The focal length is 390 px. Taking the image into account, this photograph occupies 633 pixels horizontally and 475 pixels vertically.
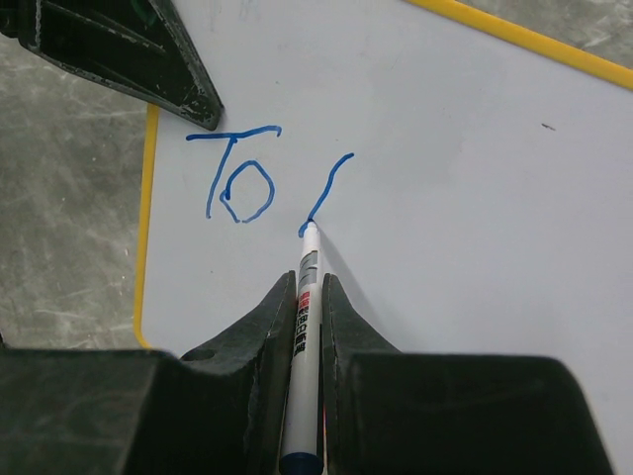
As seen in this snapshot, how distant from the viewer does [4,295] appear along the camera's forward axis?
324 mm

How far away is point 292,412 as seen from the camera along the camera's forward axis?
0.315ft

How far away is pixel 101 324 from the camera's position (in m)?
0.32

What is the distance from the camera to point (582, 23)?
0.41 m

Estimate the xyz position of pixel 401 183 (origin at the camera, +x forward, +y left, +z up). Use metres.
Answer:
(0.182, -0.036, 0.024)

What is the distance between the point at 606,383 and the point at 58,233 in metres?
0.42

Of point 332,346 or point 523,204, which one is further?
point 523,204

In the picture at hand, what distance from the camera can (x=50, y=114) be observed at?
1.190ft

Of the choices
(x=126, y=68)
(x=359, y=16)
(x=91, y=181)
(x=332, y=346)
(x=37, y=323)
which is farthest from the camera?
(x=91, y=181)

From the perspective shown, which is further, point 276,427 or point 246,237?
point 246,237

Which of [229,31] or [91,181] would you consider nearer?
[229,31]

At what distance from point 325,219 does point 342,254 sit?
0.87 inches

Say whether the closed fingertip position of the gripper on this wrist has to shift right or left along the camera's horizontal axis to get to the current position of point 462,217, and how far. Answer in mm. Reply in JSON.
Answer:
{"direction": "right", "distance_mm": 70}

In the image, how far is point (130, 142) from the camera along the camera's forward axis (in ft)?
1.18

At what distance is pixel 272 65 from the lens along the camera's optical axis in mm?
171

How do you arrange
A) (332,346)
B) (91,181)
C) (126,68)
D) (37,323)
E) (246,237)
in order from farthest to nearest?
(91,181)
(37,323)
(246,237)
(126,68)
(332,346)

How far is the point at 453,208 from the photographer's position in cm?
18.1

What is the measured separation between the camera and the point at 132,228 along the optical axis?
13.41 inches

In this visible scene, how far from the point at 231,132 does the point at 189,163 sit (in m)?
0.03

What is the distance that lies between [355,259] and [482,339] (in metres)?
0.08

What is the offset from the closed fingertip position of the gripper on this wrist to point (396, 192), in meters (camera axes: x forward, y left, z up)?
(0.036, -0.039, 0.039)

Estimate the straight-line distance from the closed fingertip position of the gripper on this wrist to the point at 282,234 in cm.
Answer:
6.9

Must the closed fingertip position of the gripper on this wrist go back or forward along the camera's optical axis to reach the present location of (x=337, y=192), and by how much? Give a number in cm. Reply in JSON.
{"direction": "forward", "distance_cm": 4.4}

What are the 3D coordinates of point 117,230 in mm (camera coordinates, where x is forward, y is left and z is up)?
(340, 182, 5)

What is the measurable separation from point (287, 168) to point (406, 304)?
9.8 cm

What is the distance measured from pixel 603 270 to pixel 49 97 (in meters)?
0.46

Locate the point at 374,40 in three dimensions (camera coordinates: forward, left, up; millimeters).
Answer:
(155, -20, 78)
